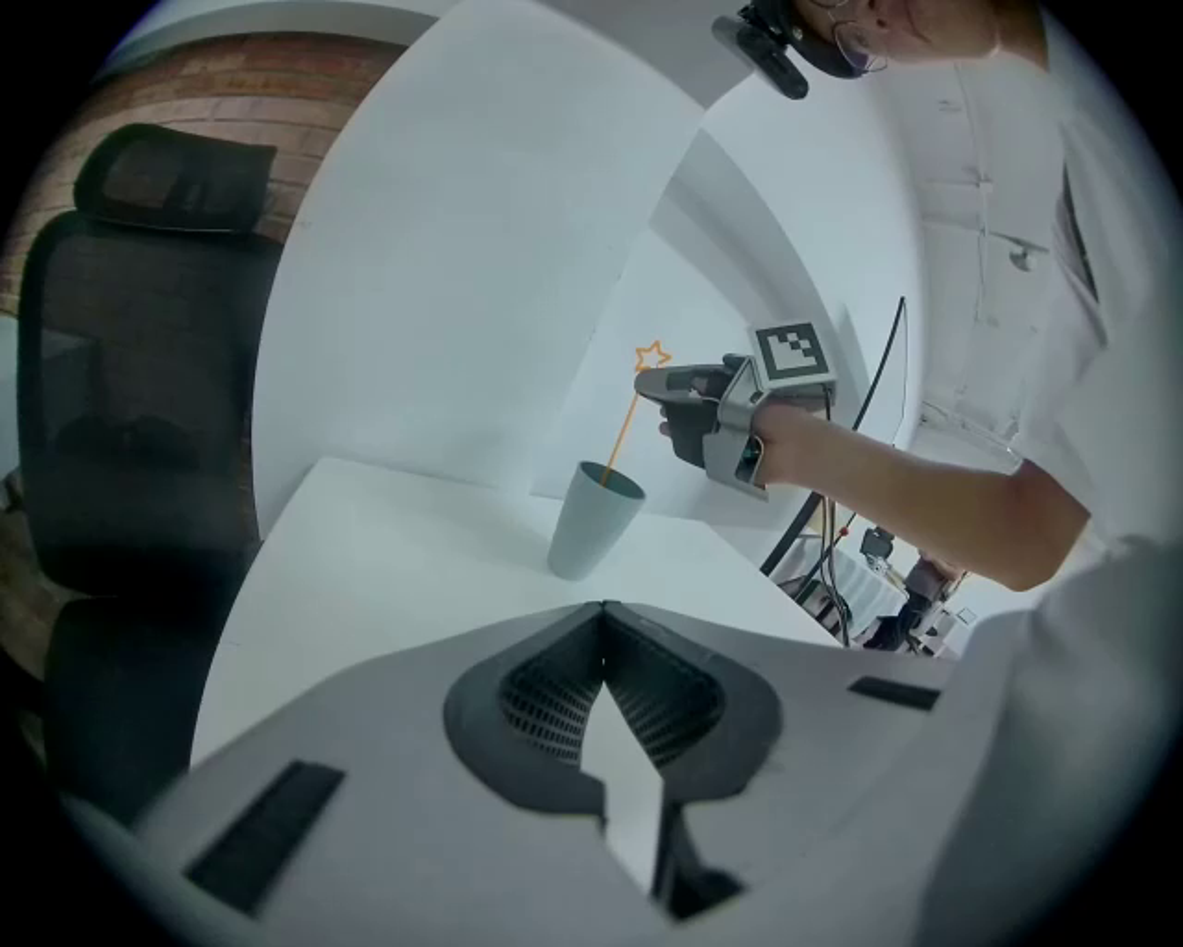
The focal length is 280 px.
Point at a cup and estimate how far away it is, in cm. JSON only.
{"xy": [597, 515], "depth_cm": 26.6}
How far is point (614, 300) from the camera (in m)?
0.522
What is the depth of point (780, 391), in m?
0.195
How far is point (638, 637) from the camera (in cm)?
8.3
